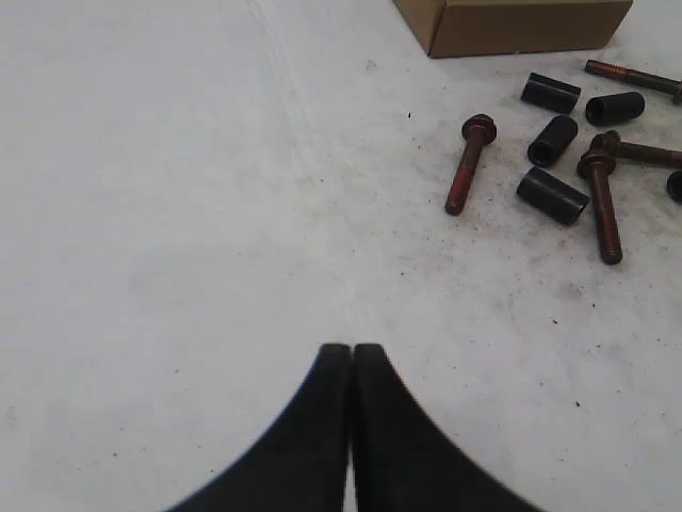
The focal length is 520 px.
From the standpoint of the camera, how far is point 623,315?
24.7 centimetres

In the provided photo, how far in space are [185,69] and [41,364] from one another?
0.664 ft

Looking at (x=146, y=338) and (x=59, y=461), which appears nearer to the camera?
(x=59, y=461)

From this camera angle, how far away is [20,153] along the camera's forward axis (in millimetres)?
269

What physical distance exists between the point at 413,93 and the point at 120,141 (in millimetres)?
182

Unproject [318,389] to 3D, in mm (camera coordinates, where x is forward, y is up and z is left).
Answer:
(92, -27, 4)

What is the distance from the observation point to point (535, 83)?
0.343 meters

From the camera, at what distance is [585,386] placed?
0.725 ft

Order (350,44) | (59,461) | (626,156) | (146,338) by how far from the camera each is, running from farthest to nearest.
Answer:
(350,44)
(626,156)
(146,338)
(59,461)

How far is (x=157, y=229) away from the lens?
0.248m

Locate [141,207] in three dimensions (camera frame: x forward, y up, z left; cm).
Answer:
(25.6, 1.3, 9.7)

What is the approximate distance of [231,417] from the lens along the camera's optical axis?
196mm

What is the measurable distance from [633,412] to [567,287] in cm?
6.1

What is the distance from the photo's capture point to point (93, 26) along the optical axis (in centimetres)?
35.3

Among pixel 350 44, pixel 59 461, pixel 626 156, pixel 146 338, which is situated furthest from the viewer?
pixel 350 44

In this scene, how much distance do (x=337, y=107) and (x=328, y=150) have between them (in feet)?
0.138

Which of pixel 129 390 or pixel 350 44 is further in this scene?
pixel 350 44

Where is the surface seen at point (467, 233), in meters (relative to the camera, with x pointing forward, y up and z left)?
(0.270, 0.000, -0.064)

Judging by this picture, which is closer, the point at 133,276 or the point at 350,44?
the point at 133,276

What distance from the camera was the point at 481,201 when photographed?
0.286m

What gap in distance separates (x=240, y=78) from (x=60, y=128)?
0.108m

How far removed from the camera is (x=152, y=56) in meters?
0.338

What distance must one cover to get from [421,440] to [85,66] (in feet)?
1.063
